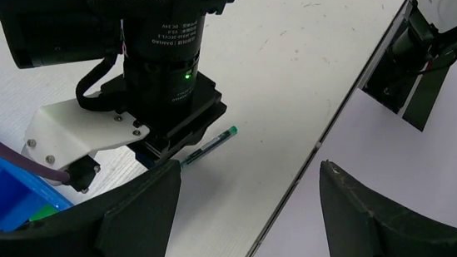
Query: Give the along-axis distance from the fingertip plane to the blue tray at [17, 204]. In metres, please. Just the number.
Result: 0.089
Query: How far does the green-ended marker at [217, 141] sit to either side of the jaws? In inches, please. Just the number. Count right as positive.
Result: -2.1
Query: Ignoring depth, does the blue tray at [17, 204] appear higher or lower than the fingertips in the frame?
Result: lower
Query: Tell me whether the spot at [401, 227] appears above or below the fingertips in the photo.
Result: below
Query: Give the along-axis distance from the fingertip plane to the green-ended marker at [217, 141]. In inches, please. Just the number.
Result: 7.5
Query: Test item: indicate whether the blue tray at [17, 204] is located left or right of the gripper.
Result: left
